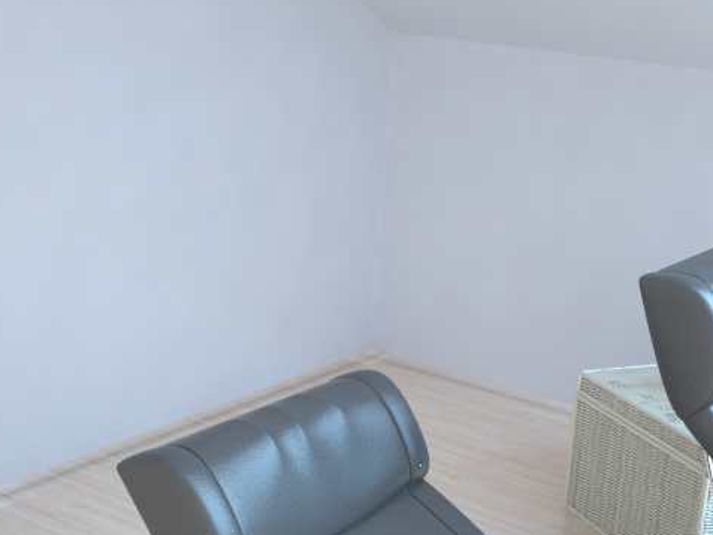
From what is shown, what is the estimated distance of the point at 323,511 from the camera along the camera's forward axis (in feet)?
9.03

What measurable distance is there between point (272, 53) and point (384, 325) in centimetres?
151

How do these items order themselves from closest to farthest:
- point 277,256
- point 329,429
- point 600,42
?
point 329,429, point 600,42, point 277,256

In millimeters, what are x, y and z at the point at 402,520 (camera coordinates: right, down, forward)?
(102, 556, 2902)

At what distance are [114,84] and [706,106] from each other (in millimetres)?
2212

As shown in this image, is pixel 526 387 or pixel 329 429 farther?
pixel 526 387

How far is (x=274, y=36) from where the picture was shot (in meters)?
5.19

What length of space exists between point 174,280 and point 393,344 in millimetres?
1441

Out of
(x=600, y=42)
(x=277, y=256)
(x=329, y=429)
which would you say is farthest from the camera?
(x=277, y=256)

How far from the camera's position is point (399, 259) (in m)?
6.01

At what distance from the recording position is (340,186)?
5.73m

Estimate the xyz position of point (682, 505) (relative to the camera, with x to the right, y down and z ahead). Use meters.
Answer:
(1.01, 0.74, 4.08)

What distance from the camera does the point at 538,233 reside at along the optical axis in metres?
5.56

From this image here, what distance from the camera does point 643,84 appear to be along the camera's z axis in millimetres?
5171

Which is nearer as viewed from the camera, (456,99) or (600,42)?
(600,42)

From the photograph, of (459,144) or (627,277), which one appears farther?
(459,144)

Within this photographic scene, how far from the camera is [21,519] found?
436 cm

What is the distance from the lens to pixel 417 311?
19.7 feet

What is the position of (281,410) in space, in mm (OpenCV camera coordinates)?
(-157, 301, 2791)

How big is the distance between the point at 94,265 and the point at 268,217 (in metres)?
0.94

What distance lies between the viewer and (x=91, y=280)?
15.3 ft

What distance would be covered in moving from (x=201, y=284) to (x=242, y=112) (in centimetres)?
68

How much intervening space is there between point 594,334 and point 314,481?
9.64 ft
